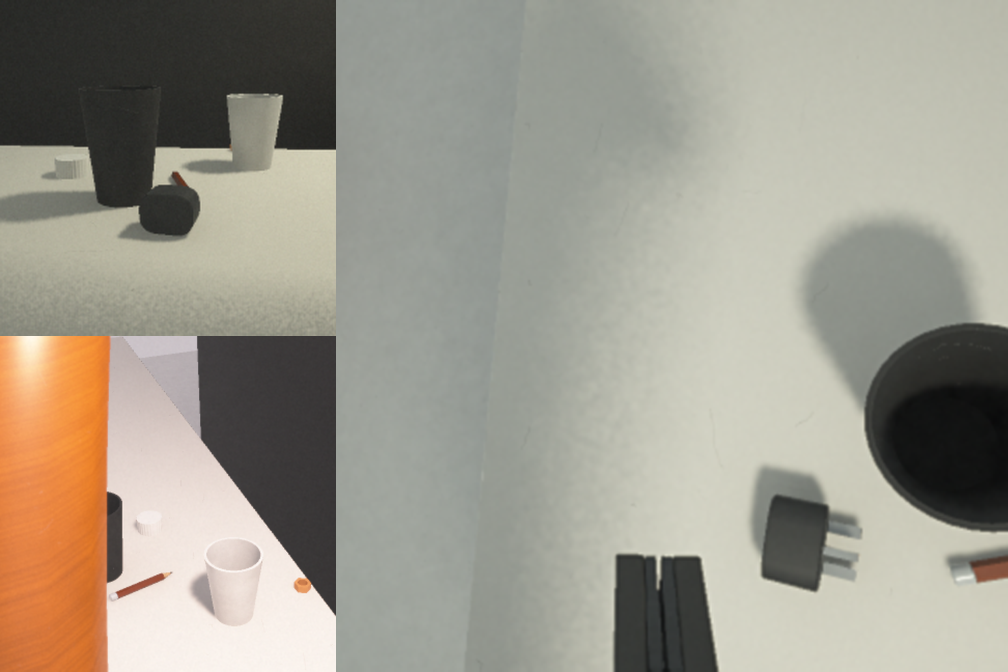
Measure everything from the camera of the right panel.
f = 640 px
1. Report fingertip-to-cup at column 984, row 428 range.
approx. 29.6 centimetres
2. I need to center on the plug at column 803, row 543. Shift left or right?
right
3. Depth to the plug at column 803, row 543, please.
approx. 32.8 centimetres
